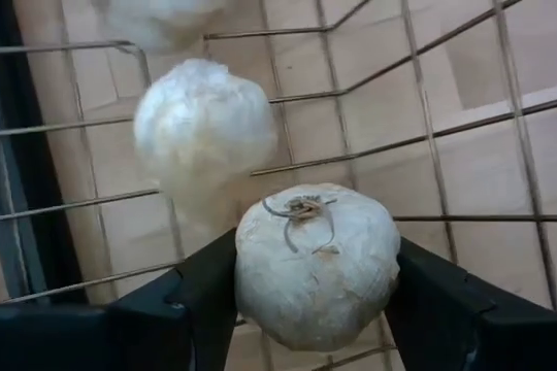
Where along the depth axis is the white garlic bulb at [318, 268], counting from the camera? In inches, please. Roughly 3.0 in.
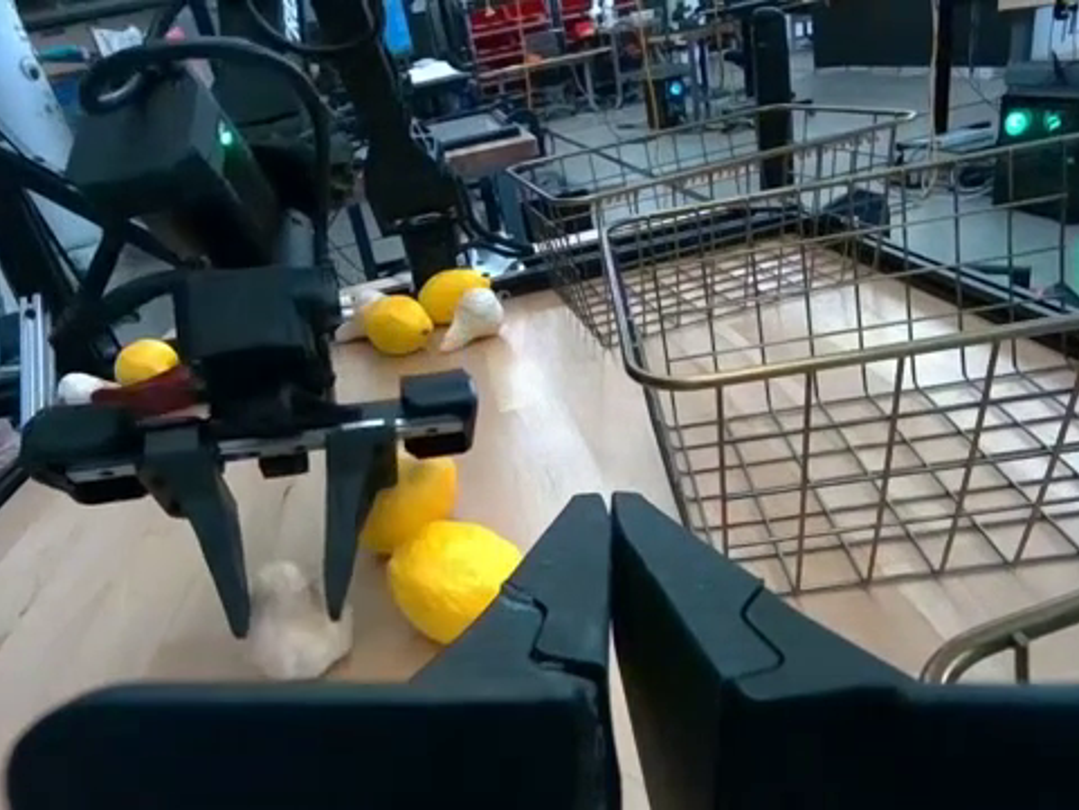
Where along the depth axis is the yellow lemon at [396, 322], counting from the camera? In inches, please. Roughly 24.6 in.
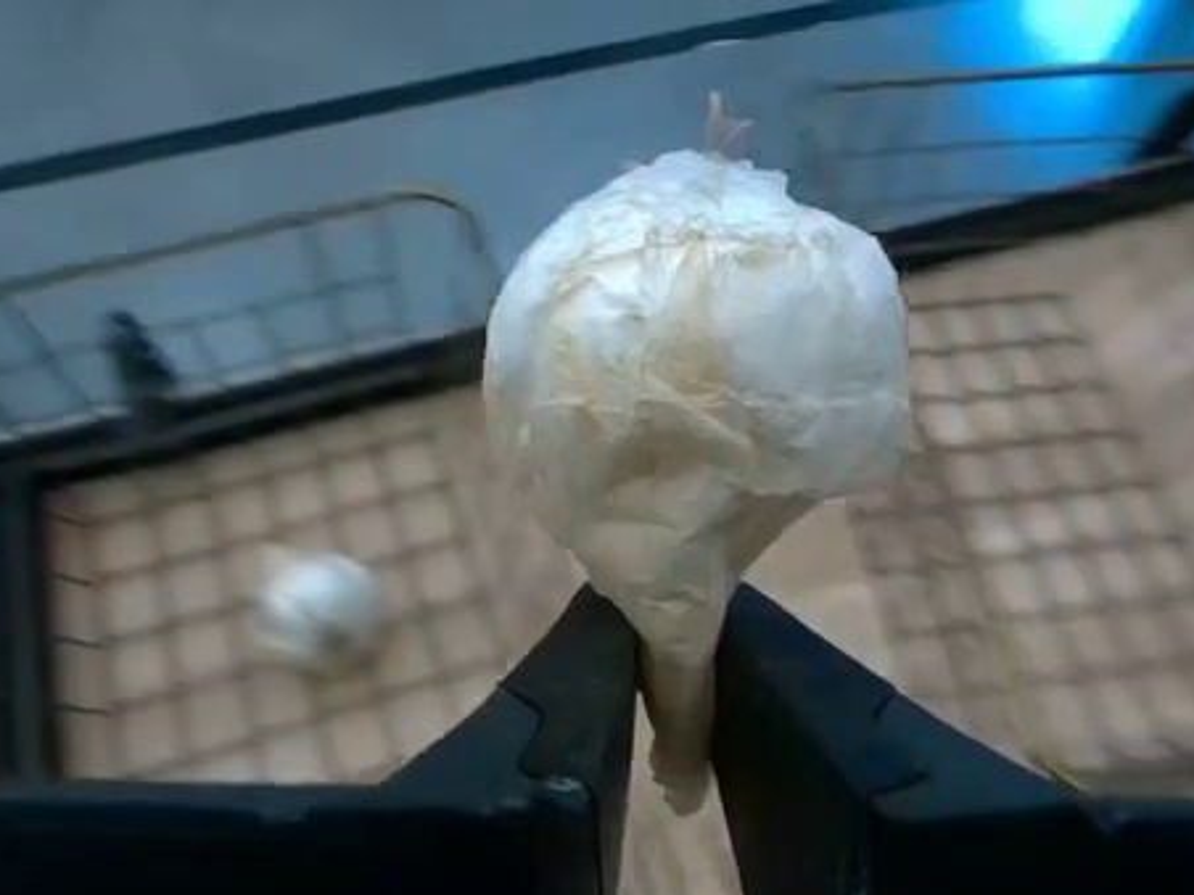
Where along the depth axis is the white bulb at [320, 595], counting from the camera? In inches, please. Roughly 14.1 in.
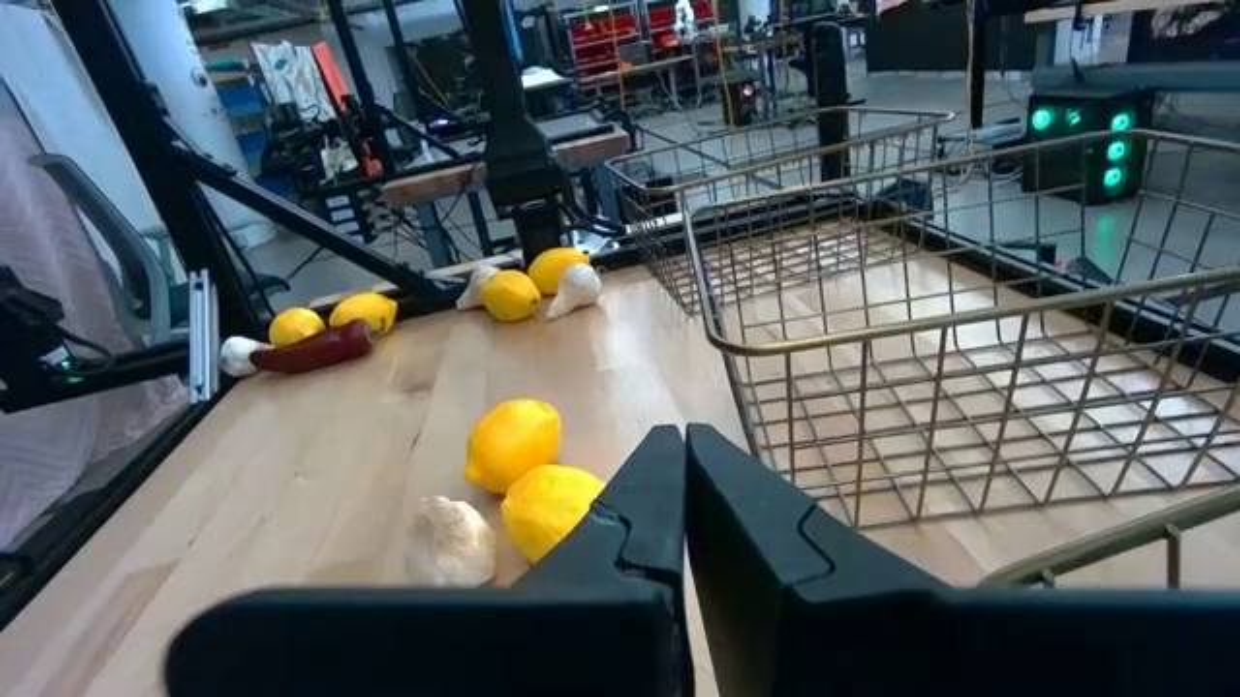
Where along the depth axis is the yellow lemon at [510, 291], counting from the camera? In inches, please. Roughly 24.9 in.
